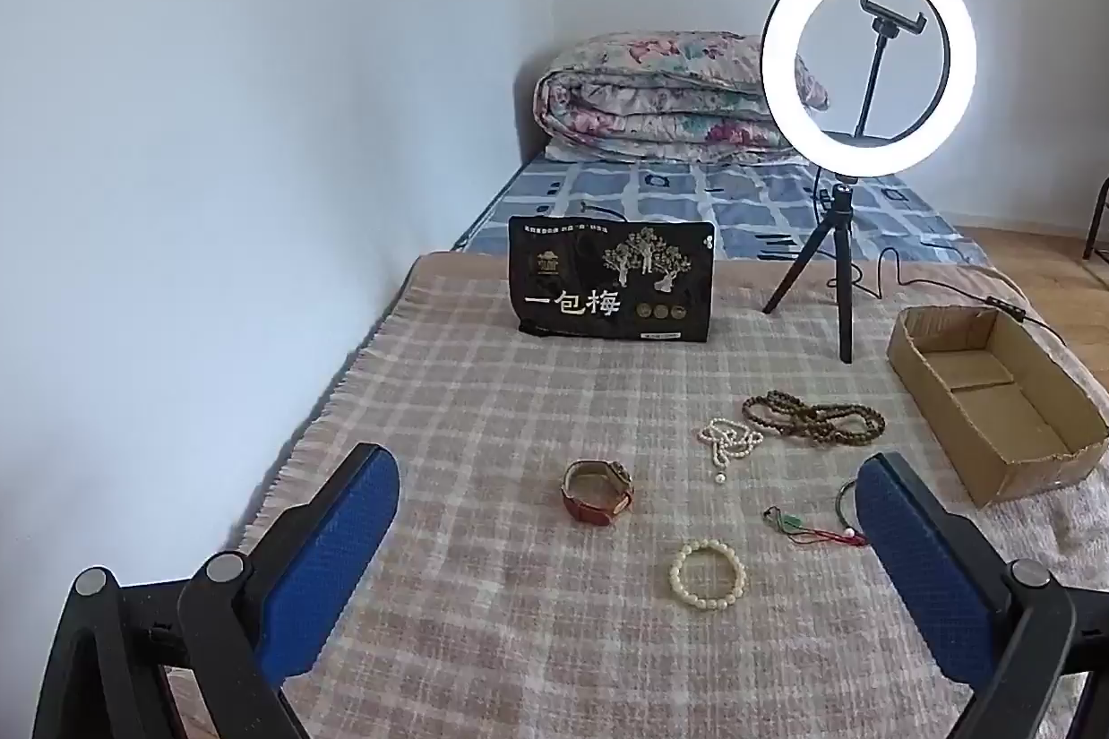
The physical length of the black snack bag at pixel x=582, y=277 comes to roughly 9.2 inches.
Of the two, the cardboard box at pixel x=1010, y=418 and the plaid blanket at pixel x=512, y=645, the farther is the cardboard box.
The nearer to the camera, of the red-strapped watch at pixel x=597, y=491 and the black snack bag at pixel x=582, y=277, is the red-strapped watch.
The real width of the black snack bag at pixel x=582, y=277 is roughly 5.5 inches.
